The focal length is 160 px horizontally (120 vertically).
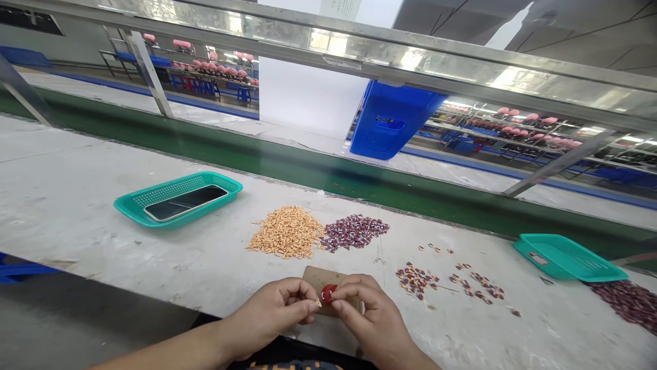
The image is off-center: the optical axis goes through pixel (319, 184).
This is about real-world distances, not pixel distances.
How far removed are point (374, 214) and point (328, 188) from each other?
200mm

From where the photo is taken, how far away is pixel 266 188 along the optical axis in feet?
1.72

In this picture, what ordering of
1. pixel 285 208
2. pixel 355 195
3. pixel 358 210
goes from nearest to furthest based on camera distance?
pixel 285 208 → pixel 358 210 → pixel 355 195

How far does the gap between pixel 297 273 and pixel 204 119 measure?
1.24 metres

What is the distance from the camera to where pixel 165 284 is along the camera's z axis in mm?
272

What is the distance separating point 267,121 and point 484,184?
152.9cm

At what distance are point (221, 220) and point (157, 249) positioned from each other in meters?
0.12

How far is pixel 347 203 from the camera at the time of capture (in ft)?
1.76

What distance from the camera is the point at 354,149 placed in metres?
0.98

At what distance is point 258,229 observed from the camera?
392mm

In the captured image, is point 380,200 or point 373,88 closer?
point 380,200

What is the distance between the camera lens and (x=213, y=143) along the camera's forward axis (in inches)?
30.09

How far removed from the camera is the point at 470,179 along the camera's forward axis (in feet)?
3.33

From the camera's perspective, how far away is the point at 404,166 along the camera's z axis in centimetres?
95.9

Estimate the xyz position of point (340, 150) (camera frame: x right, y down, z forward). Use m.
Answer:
(0.127, -0.272, 0.980)

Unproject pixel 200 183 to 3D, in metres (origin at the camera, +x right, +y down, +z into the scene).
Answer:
(-0.344, -0.006, 0.469)

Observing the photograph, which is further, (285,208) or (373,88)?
(373,88)

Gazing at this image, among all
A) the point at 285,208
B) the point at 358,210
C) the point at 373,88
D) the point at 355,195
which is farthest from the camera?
the point at 373,88

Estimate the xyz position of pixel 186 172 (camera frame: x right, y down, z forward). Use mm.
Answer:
(-437, -54, 533)

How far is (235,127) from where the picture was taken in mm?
1005

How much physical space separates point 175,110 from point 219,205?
3.927 ft

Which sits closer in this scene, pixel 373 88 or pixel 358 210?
pixel 358 210

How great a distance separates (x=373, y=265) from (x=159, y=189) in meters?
0.56
